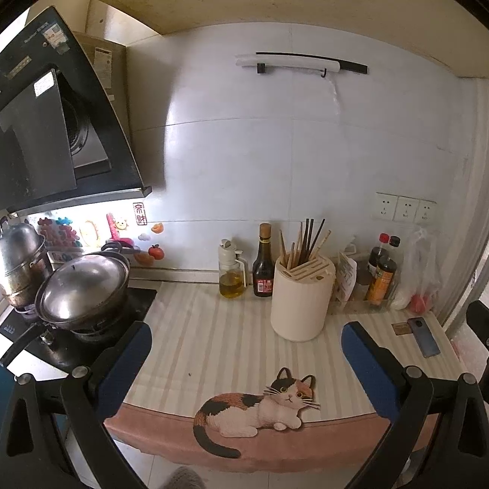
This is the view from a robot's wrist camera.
Would tapping the lidded steel wok from the left move it closer to the middle of the image? yes
If the photo were rotated 360 degrees, which side would the small brown card at x=401, y=328 end up on, right or left? right
Which side of the blue-grey phone is the inner side, facing the lidded steel wok, in the image, right or left? left
